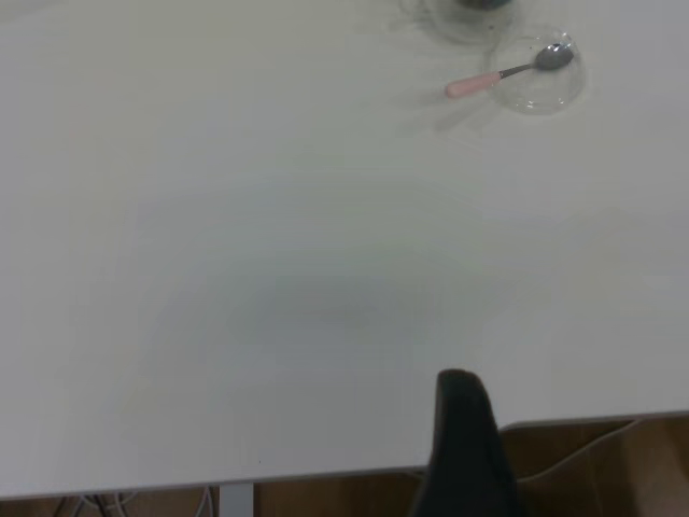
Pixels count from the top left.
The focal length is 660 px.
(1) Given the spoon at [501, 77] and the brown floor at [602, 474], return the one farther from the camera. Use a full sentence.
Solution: For the spoon at [501, 77] versus the brown floor at [602, 474], the deeper object is the brown floor.
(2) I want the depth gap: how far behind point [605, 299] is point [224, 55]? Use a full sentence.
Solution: Behind point [605, 299], at a greater camera distance, sits point [224, 55], by 0.109 m.
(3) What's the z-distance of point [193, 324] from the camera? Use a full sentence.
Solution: Point [193, 324] appears at a camera distance of 0.493 m.
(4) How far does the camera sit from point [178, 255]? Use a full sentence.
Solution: Point [178, 255] has a depth from the camera of 0.518 m.
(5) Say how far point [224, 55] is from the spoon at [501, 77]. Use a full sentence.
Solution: The straight-line distance between point [224, 55] and the spoon at [501, 77] is 0.250 m.
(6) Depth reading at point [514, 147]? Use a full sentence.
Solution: Point [514, 147] has a depth from the camera of 0.556 m.
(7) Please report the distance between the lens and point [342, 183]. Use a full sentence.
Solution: Looking through the camera, point [342, 183] is about 0.544 m away.
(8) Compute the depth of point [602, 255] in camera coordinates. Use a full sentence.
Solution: The camera's distance to point [602, 255] comes out to 0.512 m.
